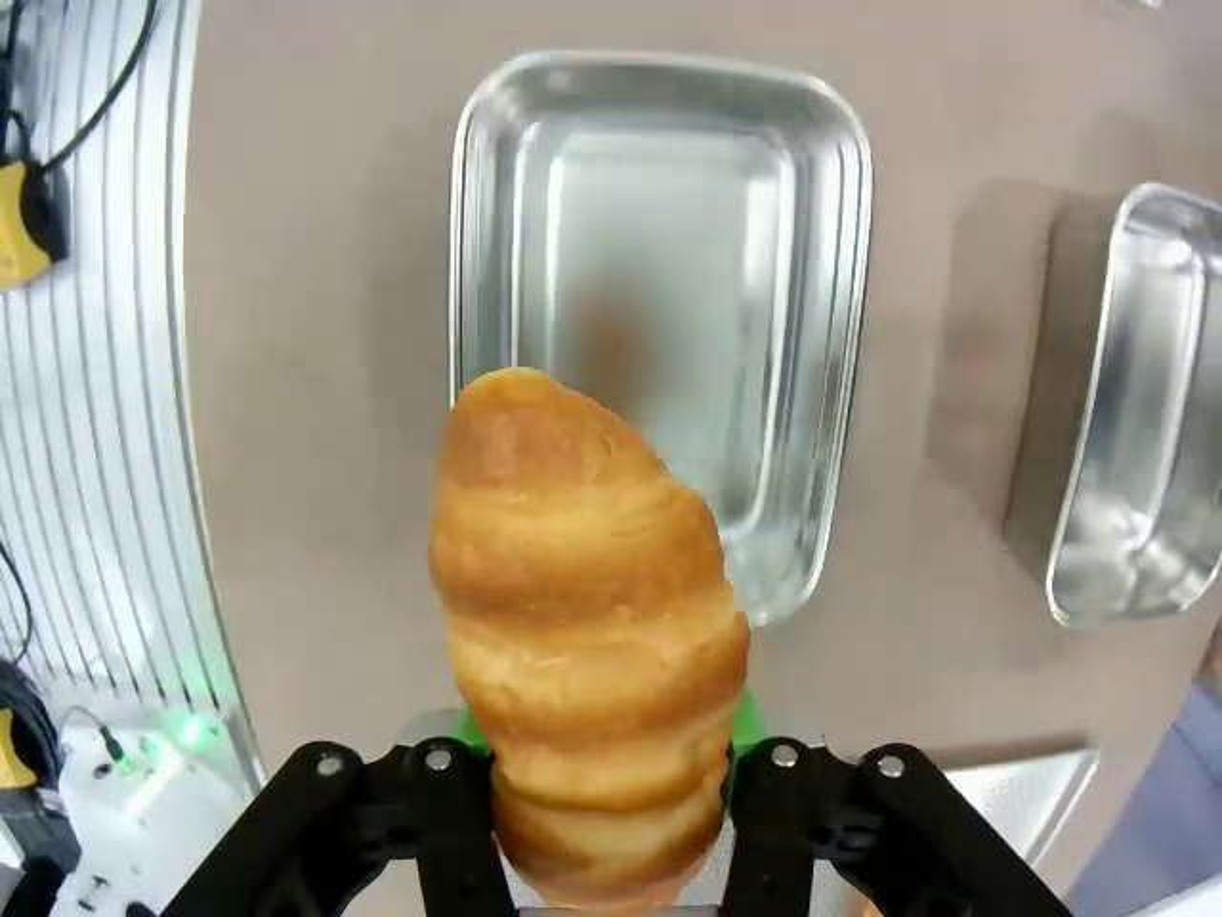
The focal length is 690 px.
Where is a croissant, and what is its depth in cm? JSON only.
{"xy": [596, 625], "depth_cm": 9.0}
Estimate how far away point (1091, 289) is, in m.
0.213
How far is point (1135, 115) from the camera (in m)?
0.224
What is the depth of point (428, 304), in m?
0.257
